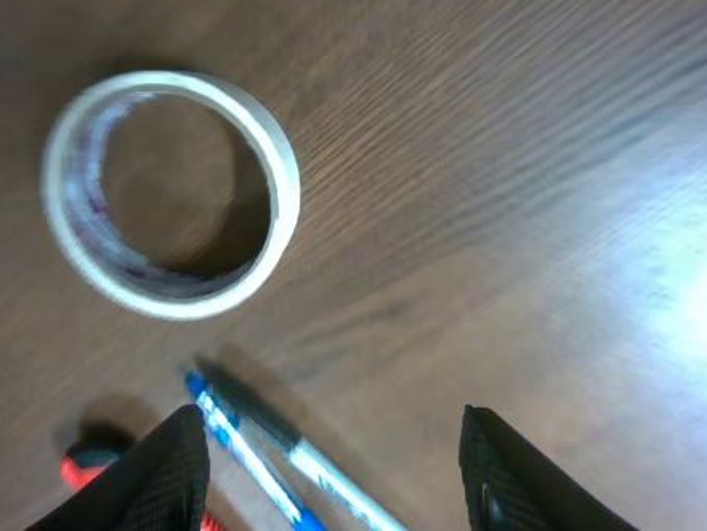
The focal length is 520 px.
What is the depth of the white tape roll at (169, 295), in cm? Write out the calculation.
Actual span ≈ 9.1 cm
Edges: (170, 72), (170, 318)
Apparent span = 318 − 72 = 246 px
Depth = focal length × actual span / apparent span = 520 × 9.1 / 246 = 19.2 cm
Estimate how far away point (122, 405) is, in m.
0.25
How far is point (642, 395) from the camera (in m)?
0.22
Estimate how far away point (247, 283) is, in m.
0.19
